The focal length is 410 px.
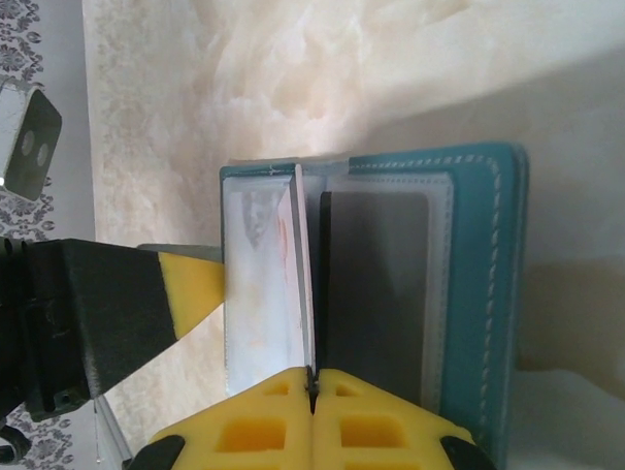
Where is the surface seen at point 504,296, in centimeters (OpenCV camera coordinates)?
(3.7, 1.2, 7.8)

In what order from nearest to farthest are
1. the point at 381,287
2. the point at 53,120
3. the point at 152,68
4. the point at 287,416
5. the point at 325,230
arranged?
the point at 287,416, the point at 381,287, the point at 325,230, the point at 53,120, the point at 152,68

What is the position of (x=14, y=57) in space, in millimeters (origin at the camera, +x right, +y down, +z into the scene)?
(-368, -219, 498)

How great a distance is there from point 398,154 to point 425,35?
0.107 feet

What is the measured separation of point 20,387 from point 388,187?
0.149 metres

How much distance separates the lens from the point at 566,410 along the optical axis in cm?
8.5

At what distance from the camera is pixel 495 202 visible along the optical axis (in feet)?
0.255

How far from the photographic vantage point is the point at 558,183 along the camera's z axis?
0.083 meters

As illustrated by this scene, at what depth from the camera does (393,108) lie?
0.116 metres

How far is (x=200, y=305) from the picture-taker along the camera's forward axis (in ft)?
0.555

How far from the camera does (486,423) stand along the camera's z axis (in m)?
0.080

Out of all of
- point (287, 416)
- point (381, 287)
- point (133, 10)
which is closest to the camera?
point (287, 416)

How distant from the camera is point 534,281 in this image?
0.290 ft

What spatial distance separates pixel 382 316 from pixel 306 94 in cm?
8.5

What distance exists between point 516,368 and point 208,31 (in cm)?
20.1

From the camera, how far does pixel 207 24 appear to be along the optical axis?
205 mm

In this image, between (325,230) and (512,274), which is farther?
(325,230)

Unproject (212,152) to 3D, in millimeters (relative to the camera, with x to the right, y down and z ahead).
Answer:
(-52, -43, 212)

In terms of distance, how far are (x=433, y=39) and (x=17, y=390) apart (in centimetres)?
18.0

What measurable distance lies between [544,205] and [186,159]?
20.4cm

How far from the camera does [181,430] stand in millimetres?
65

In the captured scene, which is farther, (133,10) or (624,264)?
(133,10)

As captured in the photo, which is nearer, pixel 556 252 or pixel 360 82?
pixel 556 252
